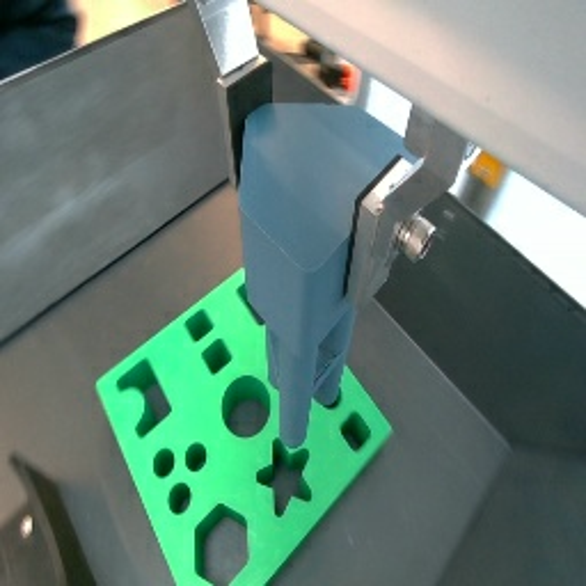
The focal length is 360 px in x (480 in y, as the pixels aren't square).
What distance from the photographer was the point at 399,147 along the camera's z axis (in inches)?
5.21

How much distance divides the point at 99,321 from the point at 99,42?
299 millimetres

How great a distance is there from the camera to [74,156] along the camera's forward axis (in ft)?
1.61

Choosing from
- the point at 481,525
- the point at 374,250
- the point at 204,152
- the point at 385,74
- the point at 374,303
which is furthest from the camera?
the point at 204,152

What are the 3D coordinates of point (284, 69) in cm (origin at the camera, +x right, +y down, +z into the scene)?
(-0.2, -23.3, 49.4)

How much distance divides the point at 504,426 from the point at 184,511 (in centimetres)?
37.2

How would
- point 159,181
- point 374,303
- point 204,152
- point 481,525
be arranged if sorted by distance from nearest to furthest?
point 481,525 → point 374,303 → point 159,181 → point 204,152

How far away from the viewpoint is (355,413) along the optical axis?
0.38 metres

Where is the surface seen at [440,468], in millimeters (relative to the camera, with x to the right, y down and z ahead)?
(177, 151, 408)

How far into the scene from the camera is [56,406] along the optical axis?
0.43 meters

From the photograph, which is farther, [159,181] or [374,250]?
[159,181]

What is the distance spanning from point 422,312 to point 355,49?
0.41 m

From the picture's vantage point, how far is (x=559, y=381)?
0.36 m

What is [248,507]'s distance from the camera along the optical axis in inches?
13.34

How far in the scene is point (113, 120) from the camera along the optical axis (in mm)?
511

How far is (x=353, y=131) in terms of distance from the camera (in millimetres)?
137

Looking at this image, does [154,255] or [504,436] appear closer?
[504,436]

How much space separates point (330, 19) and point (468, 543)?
0.42 m

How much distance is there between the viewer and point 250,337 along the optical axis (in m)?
0.42

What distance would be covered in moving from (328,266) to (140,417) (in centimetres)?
32.4

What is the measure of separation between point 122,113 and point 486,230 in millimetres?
493

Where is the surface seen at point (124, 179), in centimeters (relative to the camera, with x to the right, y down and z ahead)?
(-23.7, -12.5, 52.1)

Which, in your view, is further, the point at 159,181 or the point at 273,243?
the point at 159,181
